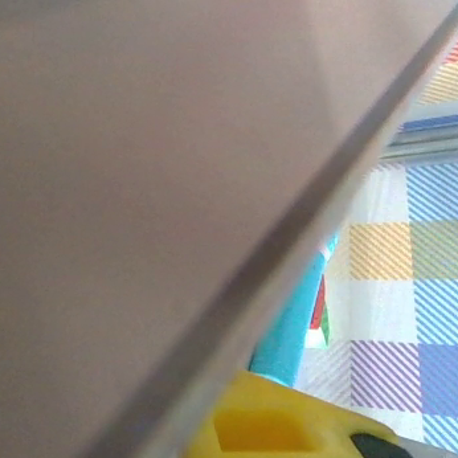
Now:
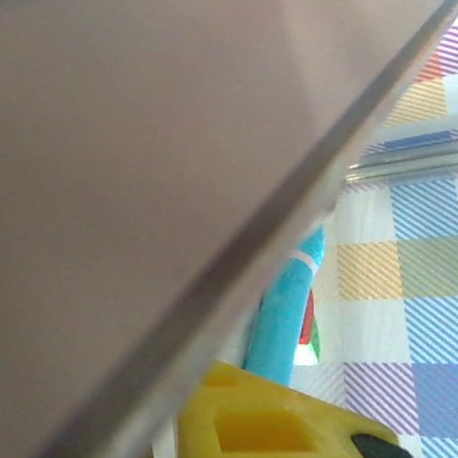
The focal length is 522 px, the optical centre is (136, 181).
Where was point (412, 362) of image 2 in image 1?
[418, 342]
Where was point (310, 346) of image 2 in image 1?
[320, 330]
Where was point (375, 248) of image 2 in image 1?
[387, 228]
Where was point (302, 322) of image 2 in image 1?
[313, 307]
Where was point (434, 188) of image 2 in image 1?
[451, 171]
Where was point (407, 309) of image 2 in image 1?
[416, 290]
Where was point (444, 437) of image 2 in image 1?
[445, 416]
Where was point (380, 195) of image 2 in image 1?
[396, 175]
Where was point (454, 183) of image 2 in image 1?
out of view
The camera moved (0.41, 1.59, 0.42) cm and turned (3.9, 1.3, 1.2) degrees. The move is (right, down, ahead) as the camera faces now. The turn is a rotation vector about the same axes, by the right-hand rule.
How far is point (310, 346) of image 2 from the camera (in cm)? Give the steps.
Same point in image 1: (320, 330)
Lens distortion: small
With the camera's turn undone = (320, 330) rotated by (-3.9, -1.3, -1.2) degrees = (314, 364)
Shift in y = 364 − 346 = 18 px
Pixels from centre = 364 − 181 = 183 px
Depth = (focal length × move down − pixels from centre × move ahead) ÷ shift = (522 × 1.59 − 183 × 0.42) ÷ 18 = (829.98 − 76.86) ÷ 18 = 753.12 ÷ 18 = 41.8 cm
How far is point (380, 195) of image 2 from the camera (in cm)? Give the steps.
Same point in image 1: (396, 175)
Lens distortion: small
With the camera's turn undone = (396, 175) rotated by (-3.9, -1.3, -1.2) degrees = (382, 205)
Shift in y = 205 − 195 = 10 px
Pixels from centre = 205 − 181 = 24 px
Depth = (focal length × move down − pixels from centre × move ahead) ÷ shift = (522 × 1.59 − 24 × 0.42) ÷ 10 = (829.98 − 10.08) ÷ 10 = 819.9 ÷ 10 = 82.0 cm
